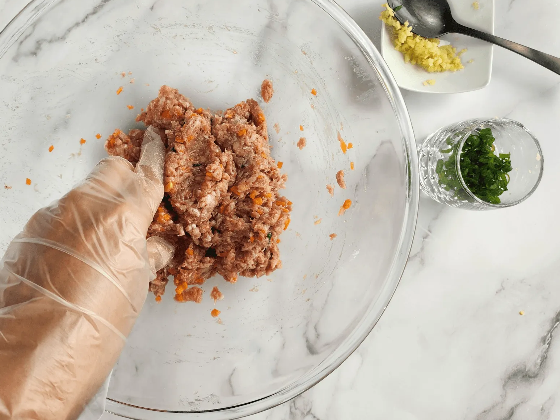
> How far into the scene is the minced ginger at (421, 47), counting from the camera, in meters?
0.338 m
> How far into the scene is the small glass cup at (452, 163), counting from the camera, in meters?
0.327 m
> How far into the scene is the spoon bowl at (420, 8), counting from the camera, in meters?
0.341 m
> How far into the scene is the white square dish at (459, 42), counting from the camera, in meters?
0.349 m
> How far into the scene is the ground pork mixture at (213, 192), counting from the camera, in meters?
0.283 m
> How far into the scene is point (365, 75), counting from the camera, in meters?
0.297 m
